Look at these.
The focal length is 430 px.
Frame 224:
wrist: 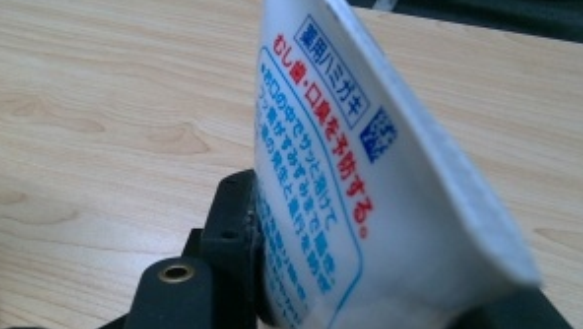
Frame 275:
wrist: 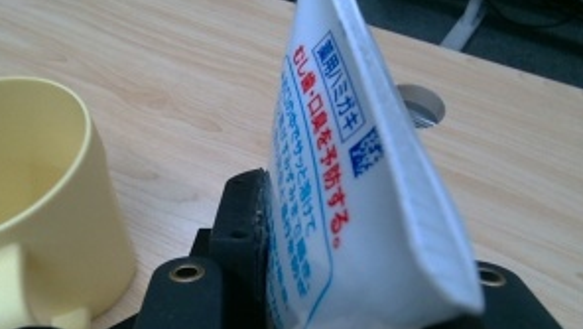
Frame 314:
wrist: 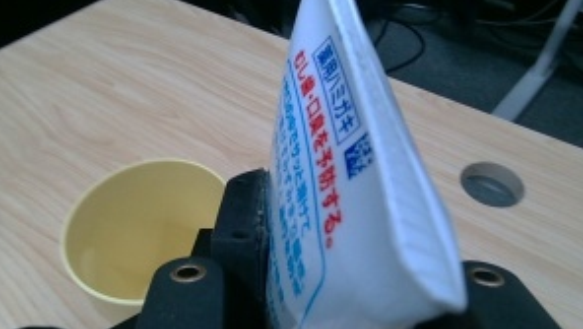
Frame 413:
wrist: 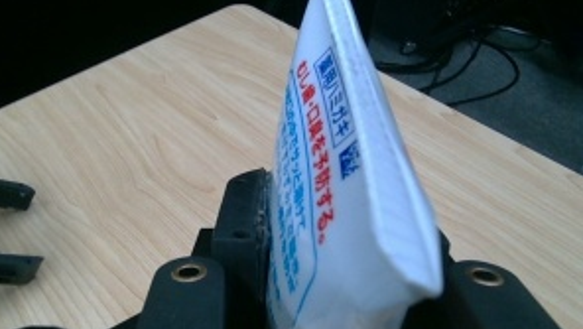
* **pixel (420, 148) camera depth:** 394 mm.
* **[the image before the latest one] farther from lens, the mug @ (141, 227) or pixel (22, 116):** Pixel (22, 116).
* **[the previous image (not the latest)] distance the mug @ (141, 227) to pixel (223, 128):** 168 mm.
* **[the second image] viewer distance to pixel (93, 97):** 331 mm.
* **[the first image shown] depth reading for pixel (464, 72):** 290 mm.
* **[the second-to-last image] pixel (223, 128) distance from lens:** 405 mm.
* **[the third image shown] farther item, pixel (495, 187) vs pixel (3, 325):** Pixel (495, 187).
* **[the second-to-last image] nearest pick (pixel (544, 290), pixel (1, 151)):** Pixel (544, 290).
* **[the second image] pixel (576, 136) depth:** 313 mm.
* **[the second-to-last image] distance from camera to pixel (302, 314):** 73 mm.
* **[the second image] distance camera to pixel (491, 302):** 67 mm.
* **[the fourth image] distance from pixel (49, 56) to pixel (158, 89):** 494 mm.
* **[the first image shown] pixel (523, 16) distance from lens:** 1531 mm.
